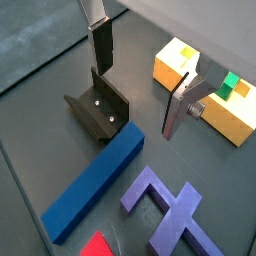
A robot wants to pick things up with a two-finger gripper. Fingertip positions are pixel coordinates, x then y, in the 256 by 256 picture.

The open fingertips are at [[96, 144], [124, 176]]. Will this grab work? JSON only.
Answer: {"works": false, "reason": "blocked"}

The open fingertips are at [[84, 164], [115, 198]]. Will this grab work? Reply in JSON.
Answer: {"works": true}

